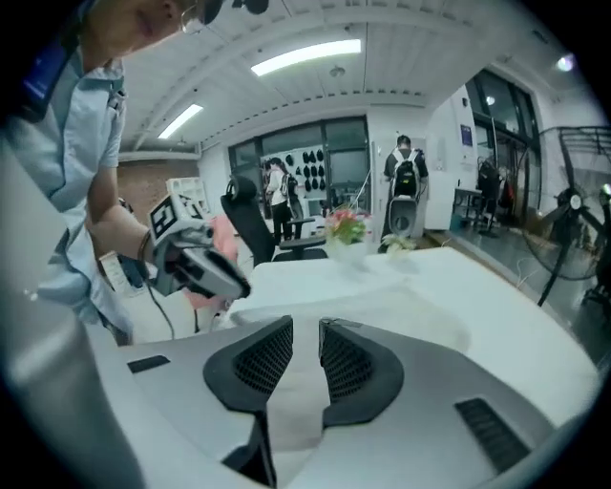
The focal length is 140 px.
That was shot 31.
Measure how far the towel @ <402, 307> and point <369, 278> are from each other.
10.8 cm

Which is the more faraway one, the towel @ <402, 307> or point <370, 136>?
point <370, 136>

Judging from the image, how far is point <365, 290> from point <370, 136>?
311.0 cm

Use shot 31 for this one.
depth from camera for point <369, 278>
33.1 cm

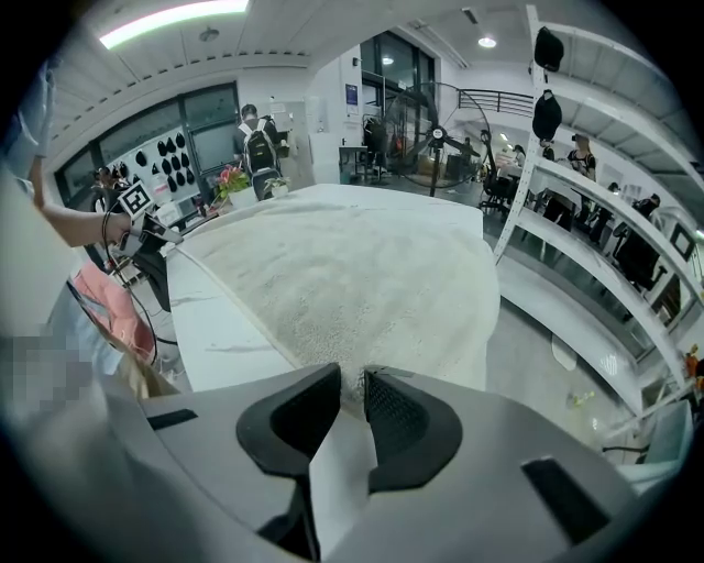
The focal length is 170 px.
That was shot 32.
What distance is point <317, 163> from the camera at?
240.2 cm

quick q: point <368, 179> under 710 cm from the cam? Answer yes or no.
yes

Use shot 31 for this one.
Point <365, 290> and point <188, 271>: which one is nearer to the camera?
point <188, 271>

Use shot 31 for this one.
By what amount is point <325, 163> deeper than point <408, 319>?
269.8 cm

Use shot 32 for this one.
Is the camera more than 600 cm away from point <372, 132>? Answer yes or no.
no

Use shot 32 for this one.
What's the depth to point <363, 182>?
322.4 cm

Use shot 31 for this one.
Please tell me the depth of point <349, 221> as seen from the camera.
35.4 cm

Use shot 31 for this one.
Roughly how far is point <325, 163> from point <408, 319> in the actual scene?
335.1 cm

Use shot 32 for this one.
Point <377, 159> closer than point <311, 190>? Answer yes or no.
no

